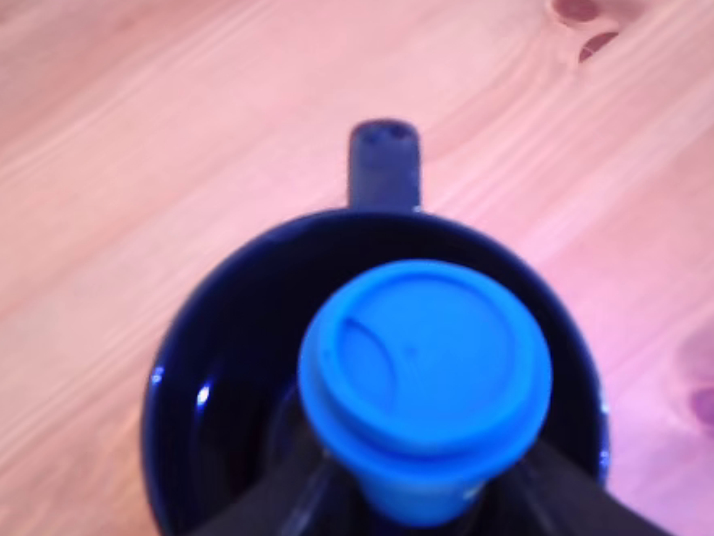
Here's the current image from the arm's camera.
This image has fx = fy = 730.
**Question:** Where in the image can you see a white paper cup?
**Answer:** This photo doesn't show any white paper cup.

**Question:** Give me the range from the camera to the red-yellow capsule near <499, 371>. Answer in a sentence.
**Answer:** I don't see the red-yellow capsule anywhere in the frame.

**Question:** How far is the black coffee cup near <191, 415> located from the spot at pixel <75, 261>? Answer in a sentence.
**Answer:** Measured in 3D, the distance from the black coffee cup near <191, 415> to the spot at pixel <75, 261> is 4.6 inches.

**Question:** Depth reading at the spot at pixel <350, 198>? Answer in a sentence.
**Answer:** From the lens, the spot at pixel <350, 198> is about 6.0 inches away.

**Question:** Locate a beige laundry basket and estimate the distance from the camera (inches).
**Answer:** I can't find the beige laundry basket in this picture.

